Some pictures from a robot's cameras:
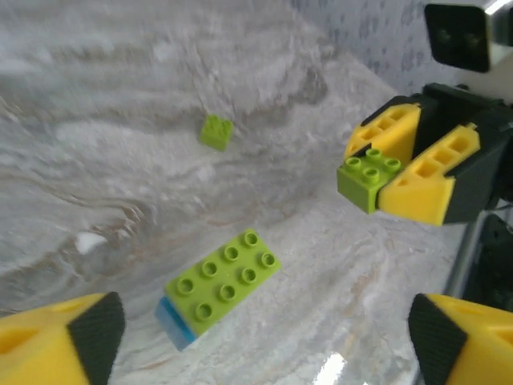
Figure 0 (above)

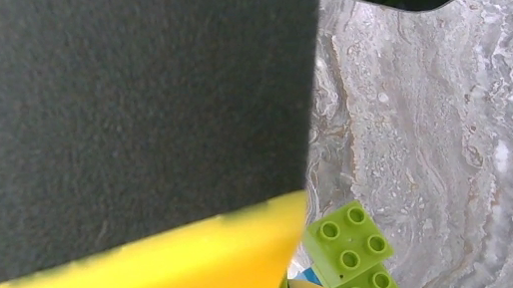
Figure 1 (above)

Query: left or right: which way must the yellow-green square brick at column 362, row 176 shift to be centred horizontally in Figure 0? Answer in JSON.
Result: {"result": "left"}
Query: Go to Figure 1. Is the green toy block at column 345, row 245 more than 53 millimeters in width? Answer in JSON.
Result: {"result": false}
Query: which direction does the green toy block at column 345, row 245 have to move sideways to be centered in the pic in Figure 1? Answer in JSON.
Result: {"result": "left"}
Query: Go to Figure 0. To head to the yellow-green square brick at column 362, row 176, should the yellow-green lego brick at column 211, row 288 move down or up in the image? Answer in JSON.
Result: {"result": "up"}
